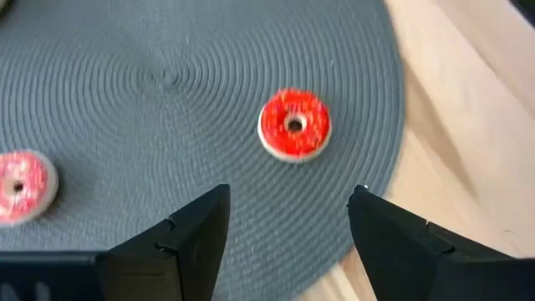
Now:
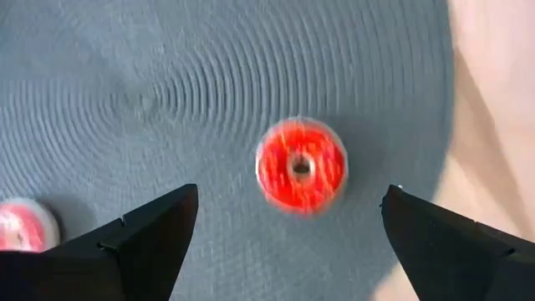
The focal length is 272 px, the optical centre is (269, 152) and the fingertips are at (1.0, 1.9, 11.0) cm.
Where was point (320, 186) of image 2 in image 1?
[311, 134]
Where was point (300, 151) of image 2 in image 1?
[295, 109]
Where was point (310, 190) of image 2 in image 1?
[303, 138]
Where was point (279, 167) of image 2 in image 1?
[279, 119]
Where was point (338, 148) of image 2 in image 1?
[324, 108]
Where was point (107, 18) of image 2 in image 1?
[144, 13]
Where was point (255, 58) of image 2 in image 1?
[260, 51]
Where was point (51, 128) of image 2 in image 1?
[75, 95]
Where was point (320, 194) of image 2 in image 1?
[311, 140]
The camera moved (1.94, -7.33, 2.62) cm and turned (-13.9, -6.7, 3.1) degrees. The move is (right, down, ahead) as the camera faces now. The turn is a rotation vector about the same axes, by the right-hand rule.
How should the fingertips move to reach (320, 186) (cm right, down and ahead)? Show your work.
Match in image 1: (311, 134)
Lens distortion: small
Corrected for the turn = (311, 134) rotated by (13.9, 6.7, -3.1) degrees = (344, 60)
Shift in y = 60 − 186 = -126 px
Pixels from centre = 60 − 152 = -92 px
Depth = (focal length × move down − pixels from centre × move ahead) / shift = (272 × (-7.33) − (-92) × 2.62) / (-126) = (-1993.76 − (-241.04)) / (-126) = -1752.72 / (-126) = 13.9 cm
Right of the camera = (x − centre x) × depth / focal length = (320 − 269) × 13.9 / 272 = 2.6 cm
Down from the camera = (y − centre y) × depth / focal length = (186 − 152) × 13.9 / 272 = 1.7 cm
From the fingertips = (right, down, depth) − fingertips = (2.6, 1.7, 13.9) − (1.0, 1.9, 11.0) = (1.6, -0.2, 2.9) cm
Between the fingers? no
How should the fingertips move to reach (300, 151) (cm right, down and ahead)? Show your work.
Match in image 1: (295, 109)
Lens distortion: small
Corrected for the turn = (295, 109) rotated by (13.9, 6.7, -3.1) degrees = (326, 33)
Shift in y = 33 − 151 = -118 px
Pixels from centre = 33 − 152 = -119 px
Depth = (focal length × move down − pixels from centre × move ahead) / shift = (272 × (-7.33) − (-119) × 2.62) / (-118) = (-1993.76 − (-311.78)) / (-118) = -1681.98 / (-118) = 14.3 cm
Right of the camera = (x − centre x) × depth / focal length = (300 − 269) × 14.3 / 272 = 1.6 cm
Down from the camera = (y − centre y) × depth / focal length = (151 − 152) × 14.3 / 272 = -0.1 cm
From the fingertips = (right, down, depth) − fingertips = (1.6, -0.1, 14.3) − (1.0, 1.9, 11.0) = (0.6, -2.0, 3.3) cm
Between the fingers? no
